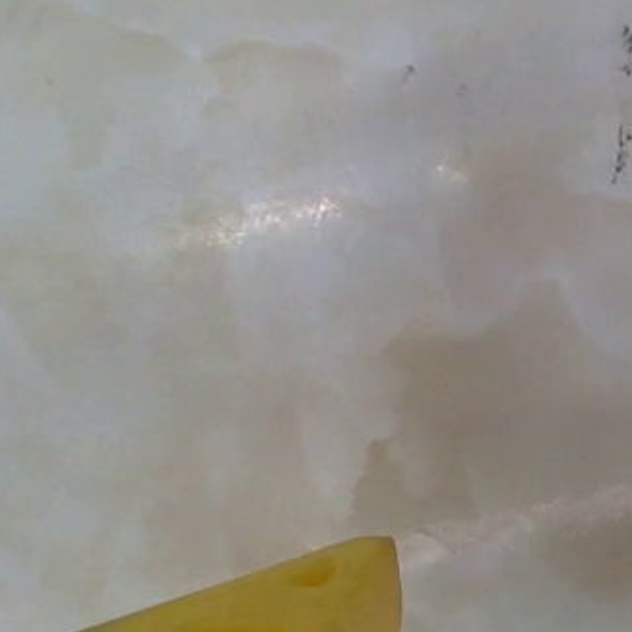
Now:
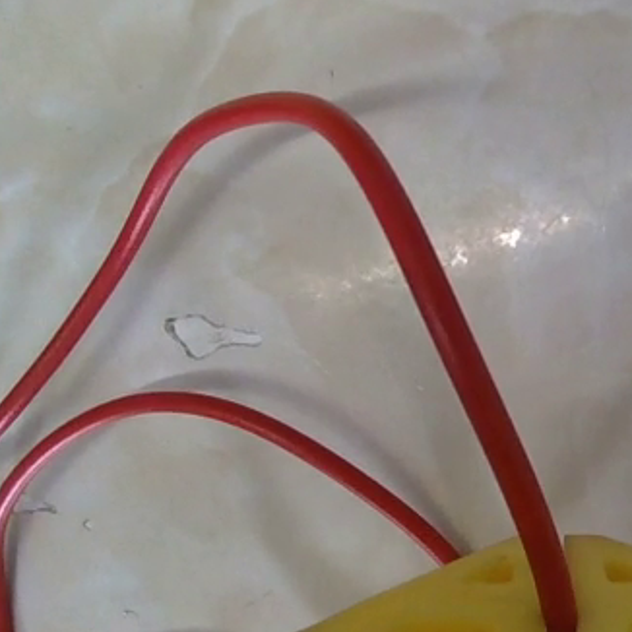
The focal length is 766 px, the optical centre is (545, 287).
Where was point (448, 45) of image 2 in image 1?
[169, 65]
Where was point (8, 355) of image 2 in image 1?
out of view
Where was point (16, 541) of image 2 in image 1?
out of view
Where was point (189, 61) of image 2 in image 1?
out of view
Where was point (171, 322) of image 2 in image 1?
out of view
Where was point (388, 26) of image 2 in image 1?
[108, 42]
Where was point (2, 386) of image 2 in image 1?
out of view
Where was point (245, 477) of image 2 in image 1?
out of view
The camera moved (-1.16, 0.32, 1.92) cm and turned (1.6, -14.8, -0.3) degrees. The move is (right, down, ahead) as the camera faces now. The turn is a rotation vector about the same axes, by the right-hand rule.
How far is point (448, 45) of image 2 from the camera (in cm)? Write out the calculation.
Same point in image 1: (169, 65)
Lens distortion: small
Corrected for the turn = (169, 65) rotated by (-1.6, 14.8, 0.3) degrees = (394, 104)
Disparity in y = 104 - 45 = 59 px
Pixels from centre = 104 - 287 = -183 px
Depth = (focal length × move down - pixels from centre × move ahead) / disparity = (766 × 0.32 - (-183) × 1.92) / 59 = (245.12 - (-351.36)) / 59 = 596.48 / 59 = 10.1 cm
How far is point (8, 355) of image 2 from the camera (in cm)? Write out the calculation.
Same point in image 1: out of view, so can't triangulate
Estimated depth ≈ 13.0 cm
